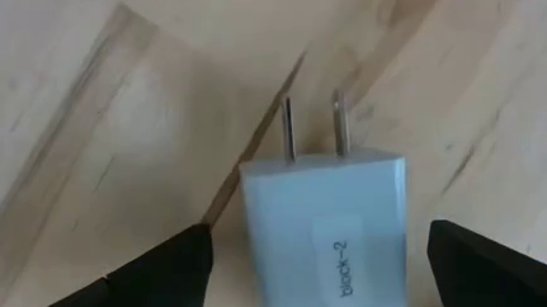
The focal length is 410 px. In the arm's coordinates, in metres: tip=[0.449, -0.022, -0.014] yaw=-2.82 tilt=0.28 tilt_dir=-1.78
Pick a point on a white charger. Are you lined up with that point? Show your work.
White charger: at (325, 201)
Where the gripper would land: (331, 244)
Error right in the image ≈ -0.009 m
Error up in the image ≈ 0.017 m
Image right, in the arm's axes = (cos(yaw), sin(yaw)) = (cos(-2.82), sin(-2.82)) = (-0.949, -0.316)
Image up, in the arm's axes = (-sin(yaw), cos(yaw)) = (0.316, -0.949)
Move = error right × image right + error up × image up = -0.009 × (-0.949, -0.316) + 0.017 × (0.316, -0.949) = (0.014, -0.013) m
Goal = tip + move = (0.449, -0.022) + (0.014, -0.013) = (0.463, -0.035) m
Length of the move = √(0.014² + (-0.013)²) = 0.019 m
Lined up (within 0.02 m)? 0.019 < 0.02, so yes
